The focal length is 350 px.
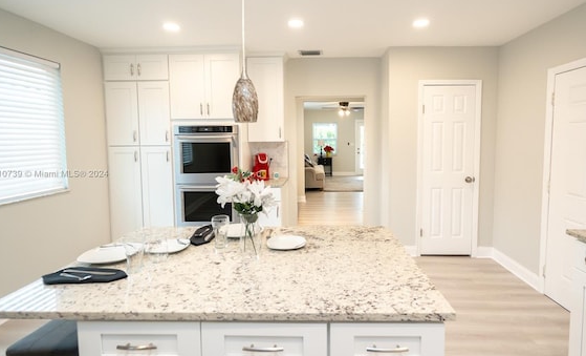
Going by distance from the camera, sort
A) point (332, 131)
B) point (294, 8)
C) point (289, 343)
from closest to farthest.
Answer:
point (289, 343) < point (294, 8) < point (332, 131)

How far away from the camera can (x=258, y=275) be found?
1457mm

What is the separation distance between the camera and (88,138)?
382 centimetres

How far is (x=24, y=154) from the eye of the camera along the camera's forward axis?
311 cm

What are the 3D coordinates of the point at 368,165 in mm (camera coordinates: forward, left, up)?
(4732, -1029, 172)

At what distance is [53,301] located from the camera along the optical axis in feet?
4.19

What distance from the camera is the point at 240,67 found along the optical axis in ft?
13.1

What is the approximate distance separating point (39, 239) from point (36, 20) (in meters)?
1.89

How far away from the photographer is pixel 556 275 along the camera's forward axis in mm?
2938

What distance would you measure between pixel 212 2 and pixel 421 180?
2804 mm

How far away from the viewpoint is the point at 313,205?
24.5ft

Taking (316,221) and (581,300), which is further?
(316,221)

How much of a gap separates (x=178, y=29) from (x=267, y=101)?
1.26 metres

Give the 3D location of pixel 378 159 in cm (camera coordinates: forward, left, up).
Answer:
(464, -115, 25)

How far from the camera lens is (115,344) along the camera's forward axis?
124 cm

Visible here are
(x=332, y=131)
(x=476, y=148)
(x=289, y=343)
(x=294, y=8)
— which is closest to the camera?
(x=289, y=343)

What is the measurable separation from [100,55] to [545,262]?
16.4 ft

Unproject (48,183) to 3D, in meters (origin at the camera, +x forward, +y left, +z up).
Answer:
(3.38, 2.26, -0.05)

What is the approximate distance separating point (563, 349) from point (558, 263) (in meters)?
0.90

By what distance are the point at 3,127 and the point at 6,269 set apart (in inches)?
43.9

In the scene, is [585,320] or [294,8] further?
[294,8]

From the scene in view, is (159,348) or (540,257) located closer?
(159,348)

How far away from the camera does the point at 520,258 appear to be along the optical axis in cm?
347
